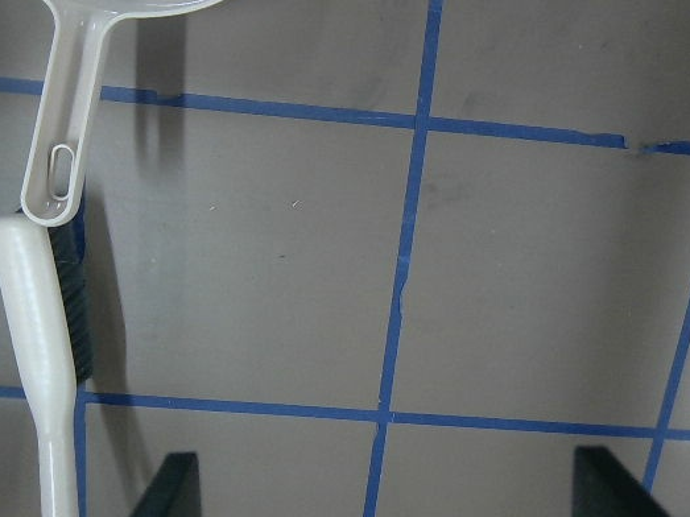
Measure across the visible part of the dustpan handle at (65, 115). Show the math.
Real size ~ 13.2 cm
Opposite edges: (49, 226), (82, 10)
Apparent size = sqrt((82 - 49)**2 + (226 - 10)**2) = 219 px
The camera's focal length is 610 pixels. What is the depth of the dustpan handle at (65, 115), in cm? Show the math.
Depth = focal length * real size / apparent size = 610 * 13.2 / 219 = 36.8 cm
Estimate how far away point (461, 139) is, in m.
0.446
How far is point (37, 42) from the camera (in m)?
0.419
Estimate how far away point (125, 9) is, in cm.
38.4
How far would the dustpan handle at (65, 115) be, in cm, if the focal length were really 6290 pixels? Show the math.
Depth = focal length * real size / apparent size = 6290 * 13.2 / 219 = 379.1 cm
